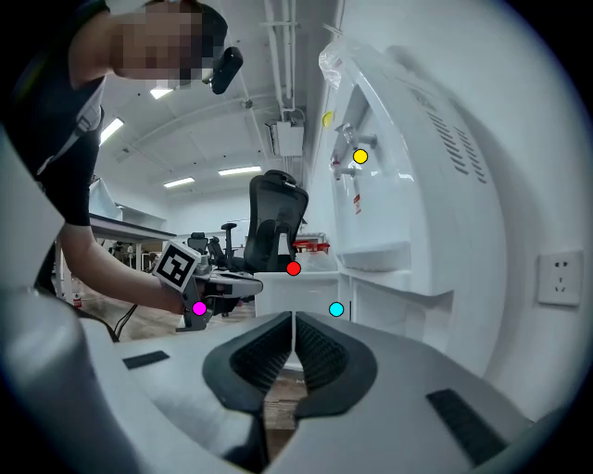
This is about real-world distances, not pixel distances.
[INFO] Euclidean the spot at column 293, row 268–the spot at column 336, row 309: 13.9 inches.
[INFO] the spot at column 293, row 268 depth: 27.5 inches.
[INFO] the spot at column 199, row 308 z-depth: 7.7 inches.
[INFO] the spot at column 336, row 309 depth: 14.9 inches.
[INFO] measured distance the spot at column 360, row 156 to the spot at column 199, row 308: 17.3 inches.
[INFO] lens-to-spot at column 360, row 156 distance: 10.6 inches.
